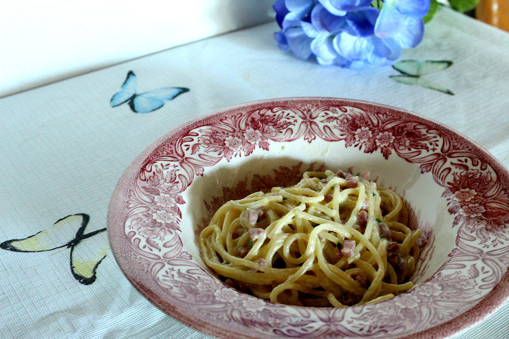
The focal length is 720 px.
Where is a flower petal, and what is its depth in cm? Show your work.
Position in the image: (352, 46)
Edges: (332, 41), (372, 51)
Size in pixels = √((372 − 332)² + (51 − 41)²) = 41 px
Actual size ≈ 3.2 cm
Distance = focal length × actual size ÷ size in pixels = 720 × 3.2 ÷ 41 = 56.2 cm
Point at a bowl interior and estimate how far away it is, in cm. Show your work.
Position in the image: (321, 159)
Edges: (195, 180), (446, 203)
Size in pixels = √((446 − 195)² + (203 − 180)²) = 252 px
Actual size ≈ 15.3 cm
Distance = focal length × actual size ÷ size in pixels = 720 × 15.3 ÷ 252 = 43.7 cm
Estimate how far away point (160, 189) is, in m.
0.406
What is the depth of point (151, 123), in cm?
53.0
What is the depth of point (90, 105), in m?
0.553
